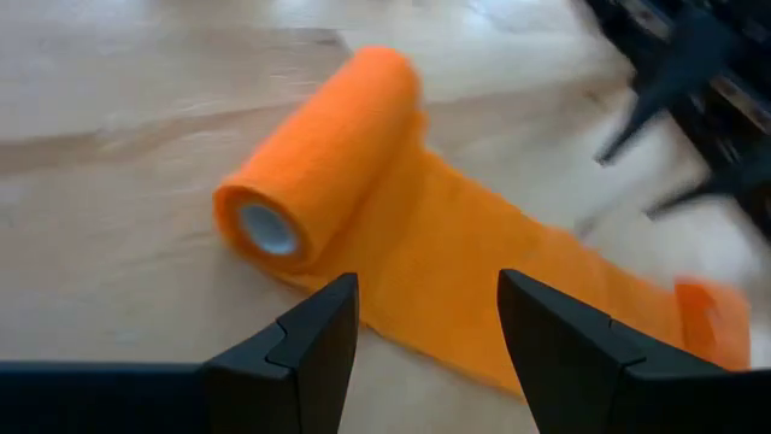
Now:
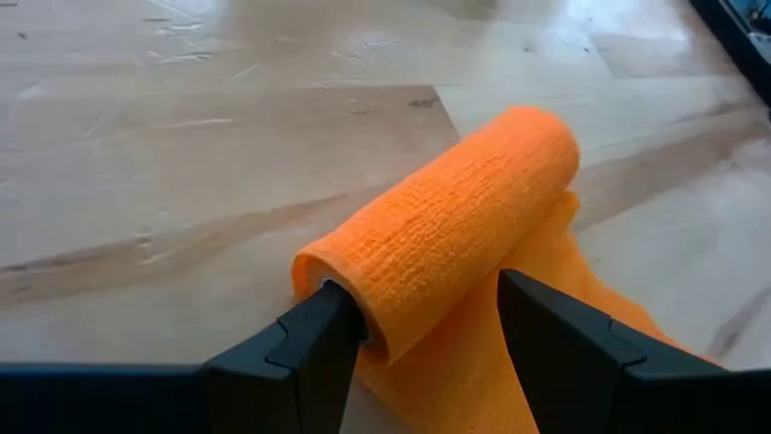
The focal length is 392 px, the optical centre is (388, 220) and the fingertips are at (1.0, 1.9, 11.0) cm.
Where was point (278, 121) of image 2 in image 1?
[203, 49]
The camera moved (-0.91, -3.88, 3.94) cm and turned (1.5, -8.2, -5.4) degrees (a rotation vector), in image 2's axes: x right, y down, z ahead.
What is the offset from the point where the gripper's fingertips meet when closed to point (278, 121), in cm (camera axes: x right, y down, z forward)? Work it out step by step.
Same point in image 1: (203, 49)
Lens distortion: small
Without the rotation = (203, 49) rotated by (-1.5, 8.2, 5.4) degrees = (284, 56)
Parallax in y = 56 - 121 = -65 px
Pixels from centre = 56 - 220 = -164 px
Depth = (focal length × move down - pixels from centre × move ahead) / parallax = (392 × (-3.88) - (-164) × 3.94) / (-65) = (-1520.96 - (-646.16)) / (-65) = -874.8 / (-65) = 13.5 cm
Right of the camera = (x - centre x) × depth / focal length = (278 - 388) × 13.5 / 392 = -3.8 cm
Down from the camera = (y - centre y) × depth / focal length = (121 - 220) × 13.5 / 392 = -3.4 cm
From the fingertips = (right, down, depth) - fingertips = (-3.8, -3.4, 13.5) - (1.0, 1.9, 11.0) = (-4.8, -5.3, 2.5) cm
Would the fingertips close on that exact spot? no
